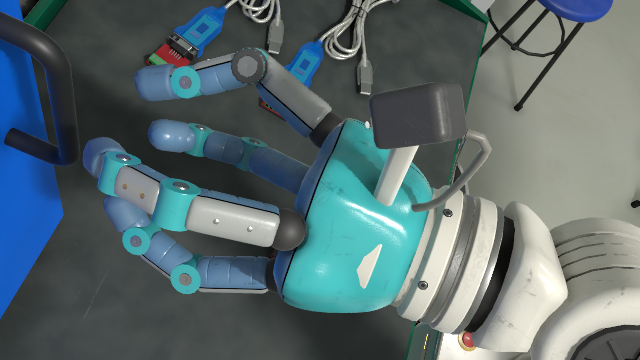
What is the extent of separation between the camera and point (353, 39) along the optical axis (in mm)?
690

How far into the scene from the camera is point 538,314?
0.225 m

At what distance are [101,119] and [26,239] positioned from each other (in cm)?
17.6

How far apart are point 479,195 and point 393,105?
164.6cm

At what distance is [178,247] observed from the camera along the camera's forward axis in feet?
0.904

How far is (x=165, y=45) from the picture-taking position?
609 millimetres

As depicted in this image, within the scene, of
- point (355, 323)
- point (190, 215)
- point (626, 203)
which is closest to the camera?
point (190, 215)

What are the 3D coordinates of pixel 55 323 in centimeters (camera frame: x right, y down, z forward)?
(-21.3, 11.5, 47.8)

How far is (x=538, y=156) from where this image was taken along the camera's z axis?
1.897 meters

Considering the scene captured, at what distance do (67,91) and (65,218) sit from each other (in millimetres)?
297

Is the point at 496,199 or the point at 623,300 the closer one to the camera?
the point at 623,300

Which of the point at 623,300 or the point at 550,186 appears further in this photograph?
the point at 550,186

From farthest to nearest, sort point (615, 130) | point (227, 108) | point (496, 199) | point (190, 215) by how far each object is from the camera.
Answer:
point (615, 130)
point (496, 199)
point (227, 108)
point (190, 215)

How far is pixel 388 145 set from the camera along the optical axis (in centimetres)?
18.4

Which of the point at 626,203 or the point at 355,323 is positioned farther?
the point at 626,203

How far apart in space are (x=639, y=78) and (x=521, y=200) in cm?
83.3

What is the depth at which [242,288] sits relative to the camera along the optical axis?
26.8cm

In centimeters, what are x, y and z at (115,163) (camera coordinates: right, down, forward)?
(-7.5, -0.6, 21.9)

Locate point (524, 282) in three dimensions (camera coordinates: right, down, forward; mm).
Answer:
(76, 38, 222)

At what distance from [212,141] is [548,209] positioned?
66.85 inches

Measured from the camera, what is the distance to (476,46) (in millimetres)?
756

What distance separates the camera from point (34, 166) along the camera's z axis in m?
0.368

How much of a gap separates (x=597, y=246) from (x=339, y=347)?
33.5cm
